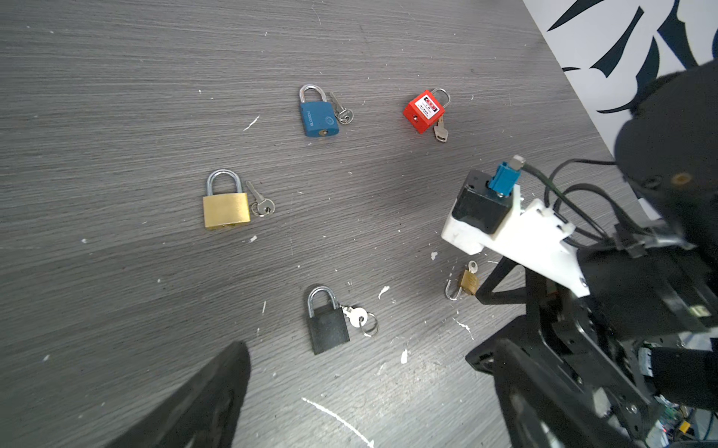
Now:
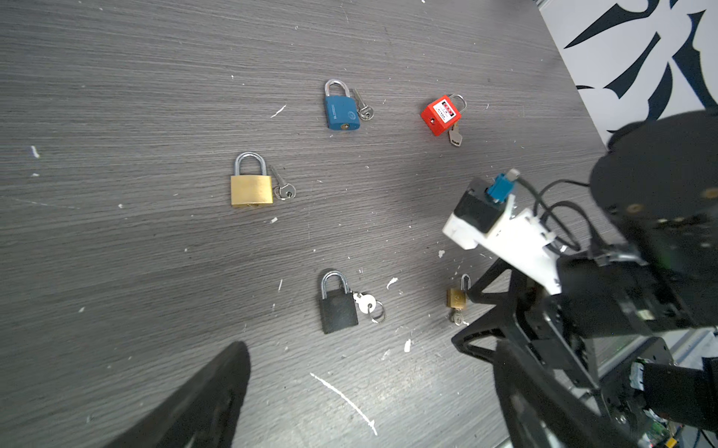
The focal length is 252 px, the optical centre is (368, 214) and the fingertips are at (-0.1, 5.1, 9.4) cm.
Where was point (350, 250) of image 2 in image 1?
[337, 262]
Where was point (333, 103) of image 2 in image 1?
[308, 109]
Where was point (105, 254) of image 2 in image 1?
[69, 294]
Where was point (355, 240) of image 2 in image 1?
[341, 251]
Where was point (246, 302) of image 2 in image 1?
[227, 330]
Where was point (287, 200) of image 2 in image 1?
[266, 216]
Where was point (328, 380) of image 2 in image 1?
[321, 403]
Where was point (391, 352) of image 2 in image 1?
[387, 365]
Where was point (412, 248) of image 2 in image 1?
[403, 253]
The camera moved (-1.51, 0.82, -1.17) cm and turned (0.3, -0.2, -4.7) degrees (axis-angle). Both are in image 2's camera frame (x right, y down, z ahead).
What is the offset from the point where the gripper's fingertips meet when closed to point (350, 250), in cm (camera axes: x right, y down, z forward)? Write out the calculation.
Match in image 1: (337, 262)
Lens distortion: small
With the camera's turn undone = (337, 262) rotated by (-0.3, 0.2, 4.7) degrees = (334, 261)
Shift in x = 334 − 350 = -16 px
Pixels from centre = 334 − 368 = -34 px
Depth = (focal length × move right − pixels from centre × move ahead) ÷ shift = (252 × (-1.51) − (-34) × (-1.17)) ÷ (-16) = (-380.52 − 39.78) ÷ (-16) = -420.3 ÷ (-16) = 26.3 cm
Right of the camera ≈ -1.9 cm
Down from the camera ≈ 3.6 cm
From the fingertips = (right, down, depth) − fingertips = (-1.9, 3.6, 26.3) − (-0.1, 5.1, 9.4) = (-1.8, -1.5, 16.9) cm
Between the fingers? no
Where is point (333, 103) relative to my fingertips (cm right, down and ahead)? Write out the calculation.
Match in image 1: (308, 109)
Lens distortion: small
With the camera's turn undone = (308, 109) rotated by (-0.3, 0.2, 4.7) degrees = (318, 106)
Shift in x = 318 − 333 = -15 px
Pixels from centre = 318 − 368 = -50 px
Depth = (focal length × move right − pixels from centre × move ahead) ÷ shift = (252 × (-1.51) − (-50) × (-1.17)) ÷ (-15) = (-380.52 − 58.5) ÷ (-15) = -439.02 ÷ (-15) = 29.3 cm
Right of the camera ≈ -4.1 cm
Down from the camera ≈ -12.1 cm
From the fingertips = (right, down, depth) − fingertips = (-4.1, -12.1, 29.3) − (-0.1, 5.1, 9.4) = (-4.0, -17.2, 19.9) cm
Between the fingers? no
